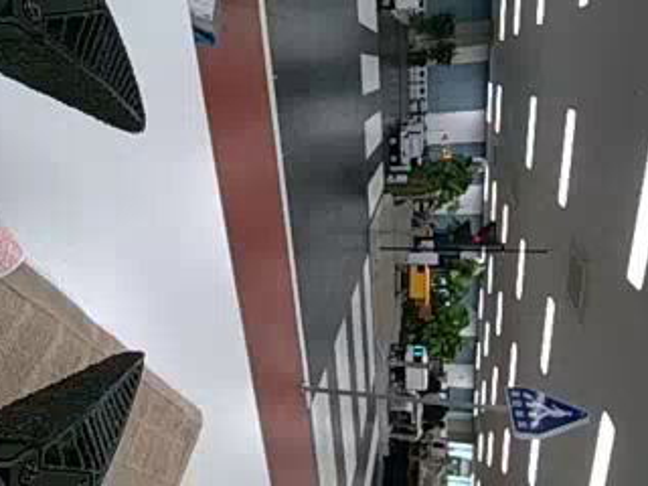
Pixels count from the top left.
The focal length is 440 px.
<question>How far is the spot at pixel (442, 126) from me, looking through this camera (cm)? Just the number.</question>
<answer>1376.6</answer>
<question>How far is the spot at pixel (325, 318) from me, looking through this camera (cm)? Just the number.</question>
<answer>425.7</answer>
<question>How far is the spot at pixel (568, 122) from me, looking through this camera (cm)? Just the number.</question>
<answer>565.1</answer>
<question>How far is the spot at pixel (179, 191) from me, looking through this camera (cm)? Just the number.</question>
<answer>40.3</answer>
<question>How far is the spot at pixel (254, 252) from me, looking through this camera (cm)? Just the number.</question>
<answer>271.7</answer>
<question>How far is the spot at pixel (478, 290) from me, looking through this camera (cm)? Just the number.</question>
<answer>1342.7</answer>
